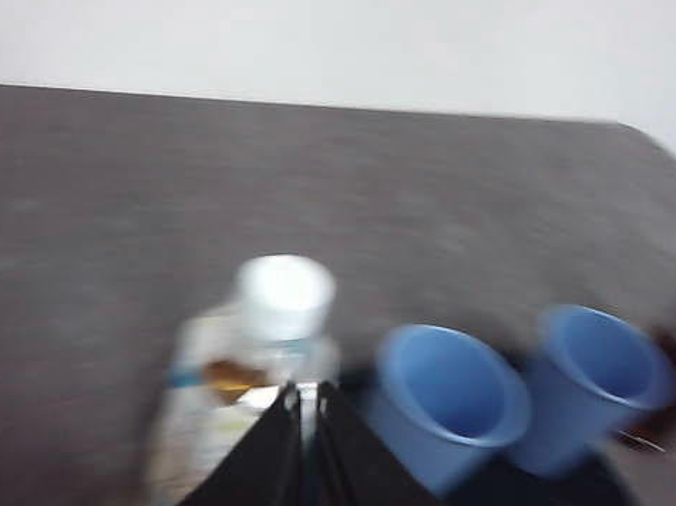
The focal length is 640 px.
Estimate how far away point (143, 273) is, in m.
0.525
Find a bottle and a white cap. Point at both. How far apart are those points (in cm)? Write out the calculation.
Bottle: at (256, 343), depth ≈ 24.4 cm
White cap: at (285, 290), depth ≈ 23.6 cm
Offset across the image ≈ 2.3 cm
Depth offset = 24.4 − 23.6 = 0.8 cm
Total distance = √(offset across the image² + depth offset²) = √(2.3² + 0.8²) = 2.4 cm
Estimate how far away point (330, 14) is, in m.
0.757
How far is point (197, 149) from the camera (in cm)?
68.5
